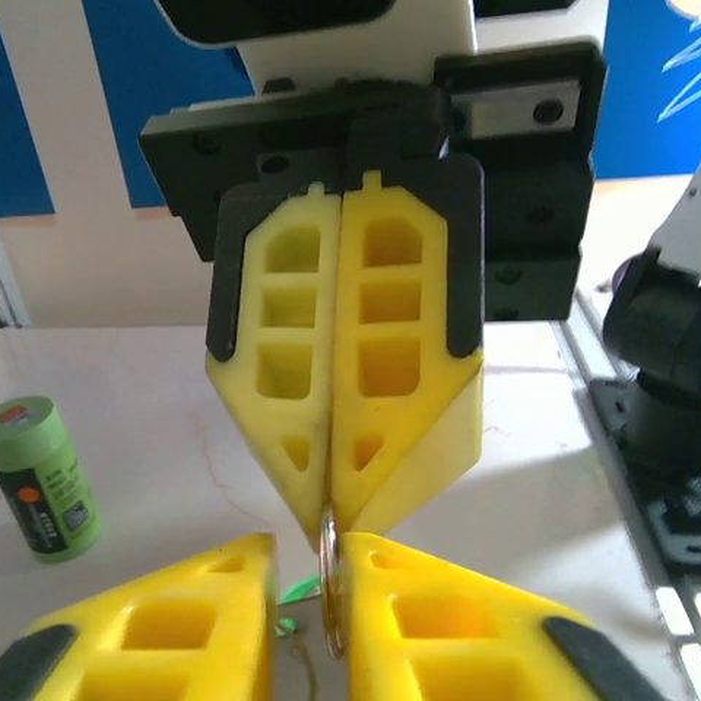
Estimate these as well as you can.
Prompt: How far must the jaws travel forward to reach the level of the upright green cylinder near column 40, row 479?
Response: 21.9 cm

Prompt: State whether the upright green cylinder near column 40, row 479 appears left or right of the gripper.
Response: left

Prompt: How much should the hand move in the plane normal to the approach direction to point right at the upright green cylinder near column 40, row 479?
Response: left 16.6 cm, down 15.8 cm

